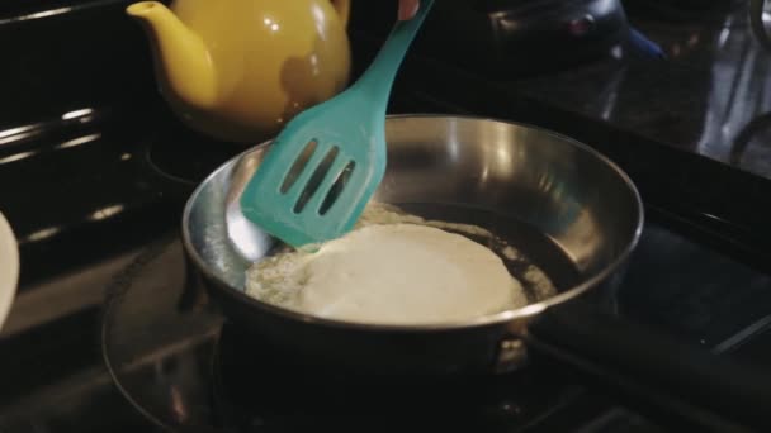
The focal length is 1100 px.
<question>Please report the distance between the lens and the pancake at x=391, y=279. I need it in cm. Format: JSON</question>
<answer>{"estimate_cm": 62.7}</answer>
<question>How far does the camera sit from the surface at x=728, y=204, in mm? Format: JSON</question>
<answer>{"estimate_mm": 695}</answer>
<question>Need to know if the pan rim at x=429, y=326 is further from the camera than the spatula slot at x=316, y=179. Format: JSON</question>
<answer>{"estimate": false}</answer>
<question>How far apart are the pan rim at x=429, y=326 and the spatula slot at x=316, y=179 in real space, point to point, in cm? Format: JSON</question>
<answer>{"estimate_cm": 23.1}</answer>
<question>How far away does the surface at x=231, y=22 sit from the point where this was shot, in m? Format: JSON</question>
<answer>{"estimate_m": 0.746}</answer>
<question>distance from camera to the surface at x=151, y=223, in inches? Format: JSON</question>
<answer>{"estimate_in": 28.8}</answer>
